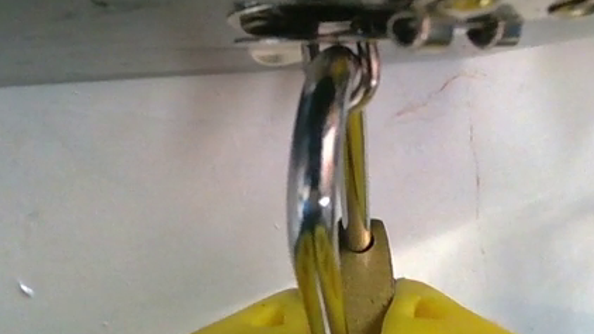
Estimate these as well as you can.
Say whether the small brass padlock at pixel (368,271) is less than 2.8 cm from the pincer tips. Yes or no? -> Yes.
